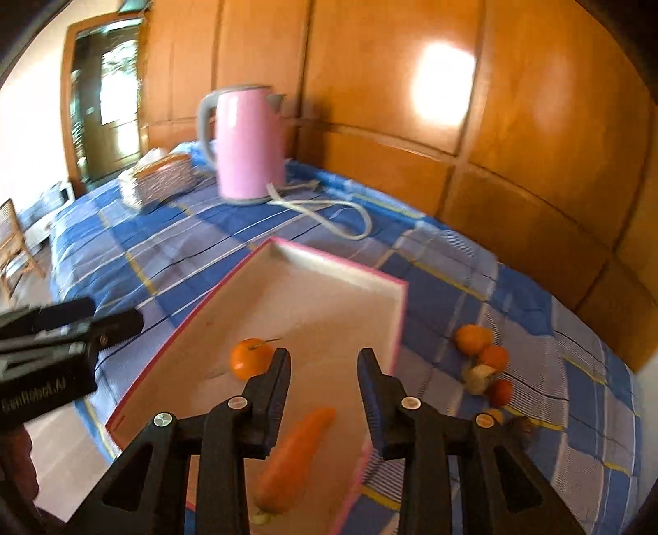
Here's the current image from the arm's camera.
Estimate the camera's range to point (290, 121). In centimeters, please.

~53.3 centimeters

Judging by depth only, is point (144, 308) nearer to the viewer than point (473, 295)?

yes

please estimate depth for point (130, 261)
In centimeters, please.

~31.1 centimeters

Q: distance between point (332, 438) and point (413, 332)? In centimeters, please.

~15.7 centimeters

